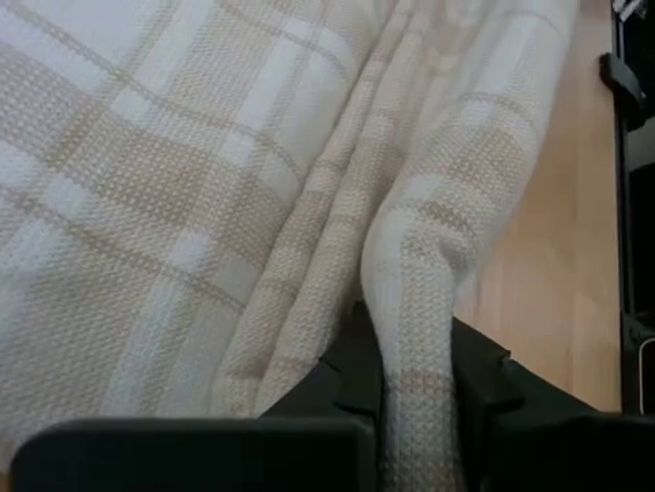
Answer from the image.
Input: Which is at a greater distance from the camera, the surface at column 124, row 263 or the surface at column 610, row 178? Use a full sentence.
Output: Looking at the surface at column 124, row 263 and the surface at column 610, row 178, the one further back is the surface at column 610, row 178.
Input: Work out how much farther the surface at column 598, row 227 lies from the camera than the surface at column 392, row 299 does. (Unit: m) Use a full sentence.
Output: The distance from the camera to the surface at column 598, row 227 exceeds that to the surface at column 392, row 299 by 0.155 metres.
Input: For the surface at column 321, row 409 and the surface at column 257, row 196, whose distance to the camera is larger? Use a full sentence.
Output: Between the surface at column 321, row 409 and the surface at column 257, row 196, the more distant from the lens is the surface at column 257, row 196.
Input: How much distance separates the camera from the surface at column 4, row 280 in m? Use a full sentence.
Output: Looking through the camera, the surface at column 4, row 280 is about 0.092 metres away.
